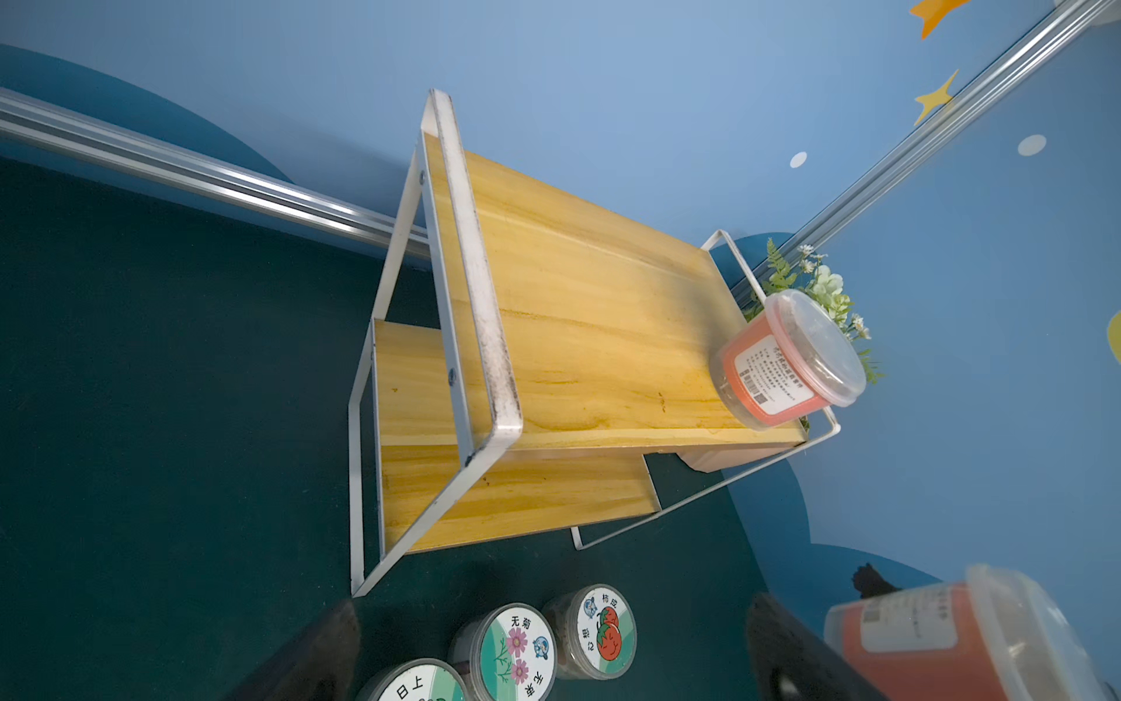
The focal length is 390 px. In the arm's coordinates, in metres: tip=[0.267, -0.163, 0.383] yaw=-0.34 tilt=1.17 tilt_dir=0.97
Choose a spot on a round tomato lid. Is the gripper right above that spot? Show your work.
Round tomato lid: pixel (596, 629)
Spot straight below the gripper: (340, 662)
Gap right in the image ≈ 0.227 m
Gap up in the image ≈ 0.027 m
Image right, in the arm's axes = (cos(yaw), sin(yaw)) = (cos(-0.34), sin(-0.34)) = (0.943, -0.333)
Image up, in the arm's axes = (-sin(yaw), cos(yaw)) = (0.333, 0.943)
Move = gap right × image right + gap up × image up = 0.227 × (0.943, -0.333) + 0.027 × (0.333, 0.943) = (0.223, -0.050) m
Target = tip + move = (0.267, -0.163) + (0.223, -0.050) = (0.490, -0.213) m
Distance to move = √(0.223² + (-0.050)²) = 0.229 m
Lined up (within 0.02 m)? 0.229 ≥ 0.02, so no
